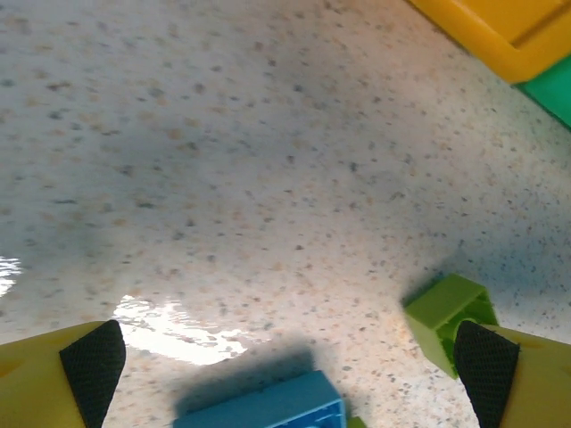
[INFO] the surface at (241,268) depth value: 13.5 cm
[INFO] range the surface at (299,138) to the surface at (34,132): 8.7 cm
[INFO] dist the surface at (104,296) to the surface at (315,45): 11.8 cm
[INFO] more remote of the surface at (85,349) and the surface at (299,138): the surface at (299,138)
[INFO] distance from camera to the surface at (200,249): 12.8 cm
